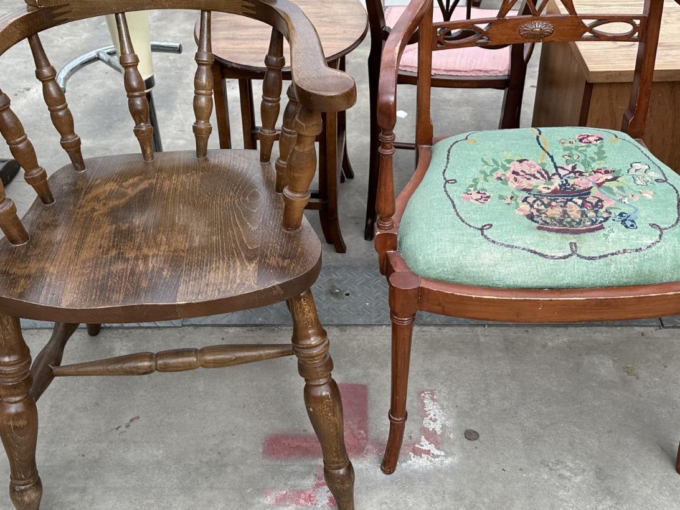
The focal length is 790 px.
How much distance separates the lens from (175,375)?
1.91m

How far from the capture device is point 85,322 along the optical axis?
4.17 ft

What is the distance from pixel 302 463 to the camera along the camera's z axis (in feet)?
5.53

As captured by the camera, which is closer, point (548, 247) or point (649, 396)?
point (548, 247)

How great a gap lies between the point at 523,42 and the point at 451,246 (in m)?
0.61

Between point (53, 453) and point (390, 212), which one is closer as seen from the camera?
point (390, 212)

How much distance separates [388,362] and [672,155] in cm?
92

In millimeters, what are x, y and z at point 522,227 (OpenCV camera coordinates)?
(315, -48, 1379)

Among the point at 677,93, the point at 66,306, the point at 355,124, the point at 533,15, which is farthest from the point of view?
the point at 355,124

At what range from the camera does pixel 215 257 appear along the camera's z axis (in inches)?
53.2

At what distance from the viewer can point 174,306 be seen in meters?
1.26

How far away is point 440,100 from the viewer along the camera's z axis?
3.04 metres

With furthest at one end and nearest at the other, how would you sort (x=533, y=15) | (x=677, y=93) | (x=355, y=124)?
(x=355, y=124) → (x=677, y=93) → (x=533, y=15)

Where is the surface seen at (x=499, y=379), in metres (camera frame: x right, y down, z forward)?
(0.37, 0.29, 1.87)

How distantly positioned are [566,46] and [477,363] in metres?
0.91

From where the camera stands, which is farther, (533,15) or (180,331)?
(180,331)

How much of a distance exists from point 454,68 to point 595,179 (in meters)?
0.70

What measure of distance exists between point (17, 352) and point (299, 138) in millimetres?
620

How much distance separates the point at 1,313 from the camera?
131cm

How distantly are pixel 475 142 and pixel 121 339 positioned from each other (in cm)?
103

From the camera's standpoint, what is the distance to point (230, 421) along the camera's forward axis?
70.3 inches

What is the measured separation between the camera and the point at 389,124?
4.36 ft

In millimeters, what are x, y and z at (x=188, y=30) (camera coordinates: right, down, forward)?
(-721, -1066, 3749)
